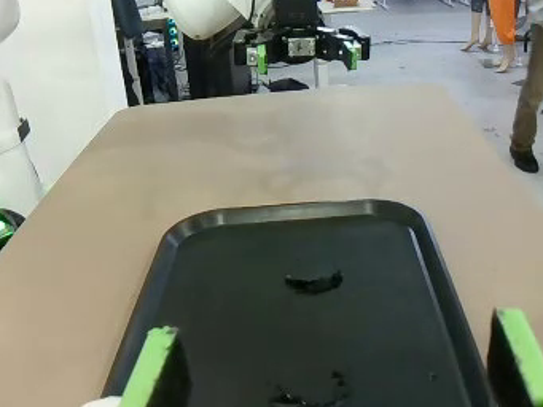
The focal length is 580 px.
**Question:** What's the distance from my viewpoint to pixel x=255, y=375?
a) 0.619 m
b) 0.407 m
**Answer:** b)

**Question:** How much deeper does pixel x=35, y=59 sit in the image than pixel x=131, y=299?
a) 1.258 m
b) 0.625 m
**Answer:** a)

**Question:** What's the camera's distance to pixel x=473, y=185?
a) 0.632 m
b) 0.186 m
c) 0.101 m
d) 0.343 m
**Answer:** a)

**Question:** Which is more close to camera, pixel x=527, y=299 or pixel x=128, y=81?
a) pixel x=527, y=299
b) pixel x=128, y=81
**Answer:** a)

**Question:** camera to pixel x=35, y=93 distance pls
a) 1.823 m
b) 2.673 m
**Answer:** a)

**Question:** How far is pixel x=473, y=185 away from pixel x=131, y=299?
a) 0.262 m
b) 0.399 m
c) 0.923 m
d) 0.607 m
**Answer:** b)

